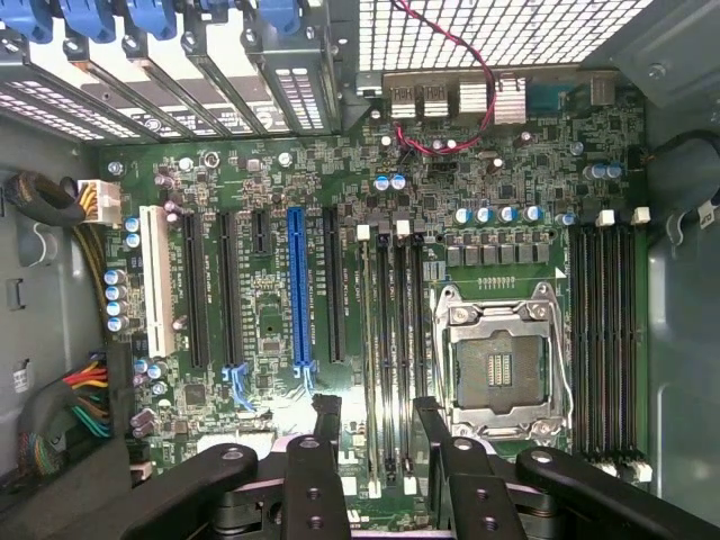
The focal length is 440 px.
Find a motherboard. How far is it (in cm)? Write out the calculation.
Pixel: (371, 272)
Edge pixels: (134, 356), (646, 285)
Size in pixels = sqrt((646 - 134)^2 + (356 - 285)^2) = 517 px
Physical size: about 30.8 cm
Distance = focal length * physical size / size in pixels = 440 * 30.8 / 517 = 26.2 cm
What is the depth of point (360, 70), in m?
0.219
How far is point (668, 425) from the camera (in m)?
0.254
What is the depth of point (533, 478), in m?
0.093
